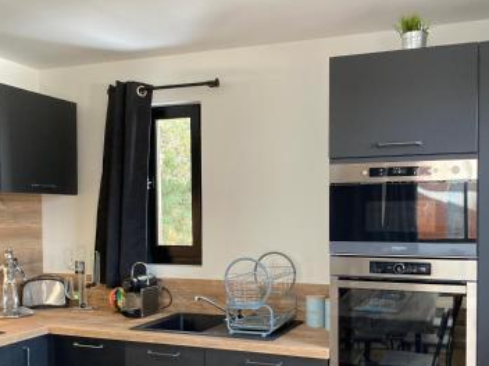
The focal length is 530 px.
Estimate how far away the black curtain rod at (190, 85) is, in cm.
305.3
